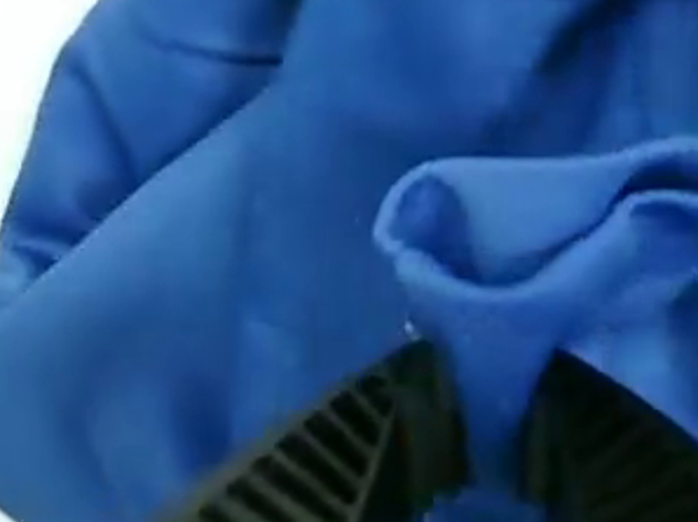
Looking at pixel (633, 488) and pixel (66, 232), the one further back is pixel (66, 232).
Pixel (397, 459) appears at a camera distance of 115 mm.
The z-distance from the camera to pixel (141, 129) is 166 mm.
In this image, the depth of pixel (371, 434) is roughly 115 mm.
The image puts pixel (134, 22) at a depth of 158 mm.
